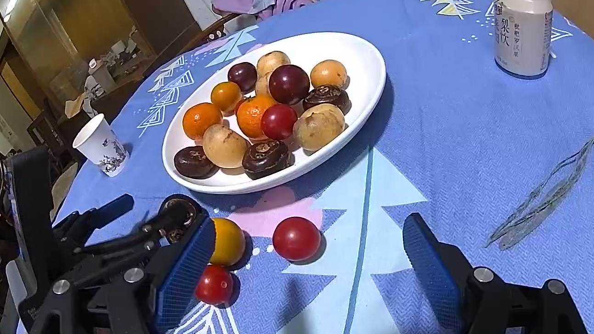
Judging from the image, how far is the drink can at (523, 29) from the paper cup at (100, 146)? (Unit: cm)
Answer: About 54.0 cm.
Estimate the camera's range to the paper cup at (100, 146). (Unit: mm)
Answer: About 337 mm.
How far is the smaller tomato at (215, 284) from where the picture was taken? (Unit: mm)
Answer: About 169 mm.
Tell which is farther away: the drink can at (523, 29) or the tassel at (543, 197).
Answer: The drink can.
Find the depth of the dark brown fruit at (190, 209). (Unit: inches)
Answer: About 8.8 in.
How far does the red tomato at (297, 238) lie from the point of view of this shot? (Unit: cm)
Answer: About 17.4 cm.
